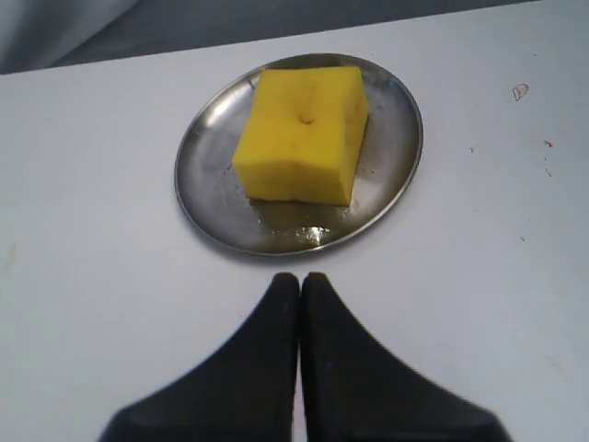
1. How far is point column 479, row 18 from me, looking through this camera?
528 mm.
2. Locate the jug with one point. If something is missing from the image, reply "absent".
absent
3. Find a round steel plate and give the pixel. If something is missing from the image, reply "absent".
column 391, row 157
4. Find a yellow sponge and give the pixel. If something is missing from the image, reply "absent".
column 304, row 133
